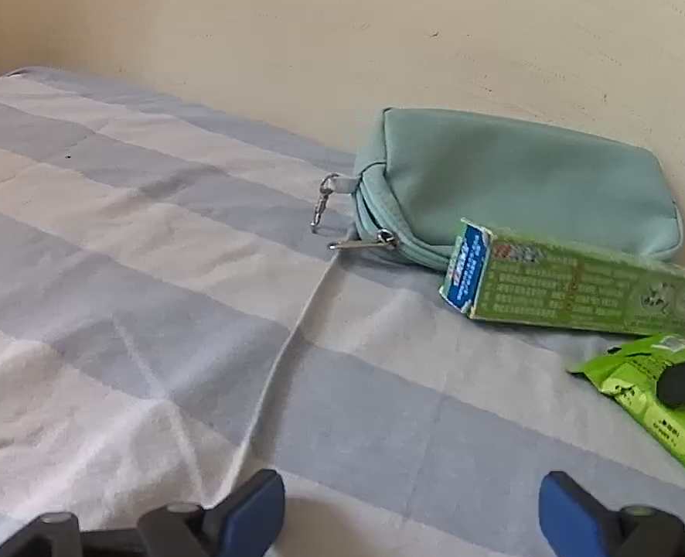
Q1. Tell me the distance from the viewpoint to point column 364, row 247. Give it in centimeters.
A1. Roughly 28.4 cm.

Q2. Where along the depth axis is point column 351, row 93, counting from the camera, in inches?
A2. Roughly 16.5 in.

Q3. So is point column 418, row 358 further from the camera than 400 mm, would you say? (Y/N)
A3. N.

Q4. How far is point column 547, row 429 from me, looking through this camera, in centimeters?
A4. Roughly 20.9 cm.

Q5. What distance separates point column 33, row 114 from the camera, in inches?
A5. Roughly 14.4 in.

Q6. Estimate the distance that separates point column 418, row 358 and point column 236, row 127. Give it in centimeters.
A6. Roughly 26.0 cm.

